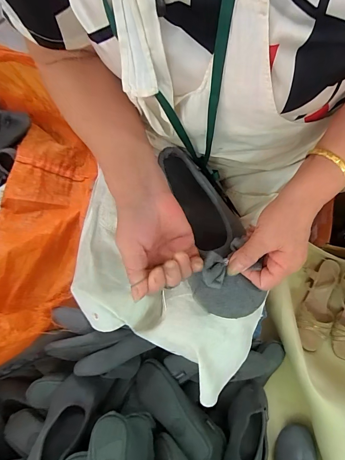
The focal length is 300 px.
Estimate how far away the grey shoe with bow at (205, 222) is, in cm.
36.6
